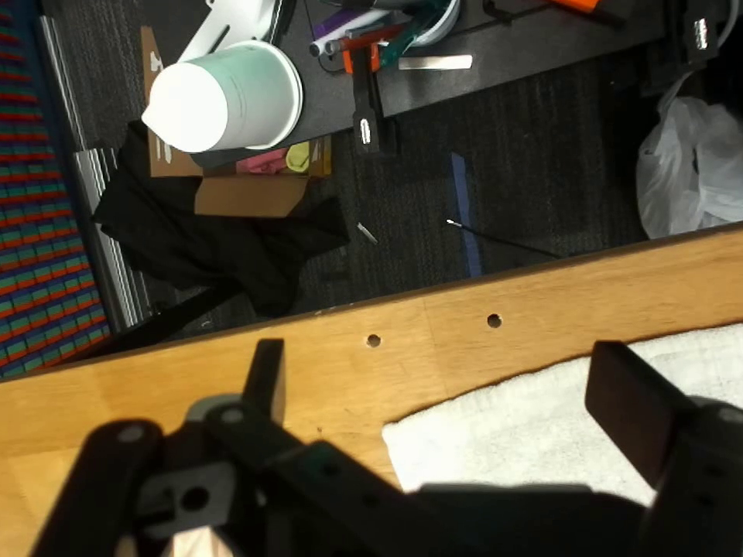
If the robot turns its camera a little to the right, does the white cup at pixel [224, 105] move toward the middle of the view?
=> No
Would a gripper starting at the left edge of the image have more or less risk of hitting the white cup than one at the right edge?
=> More
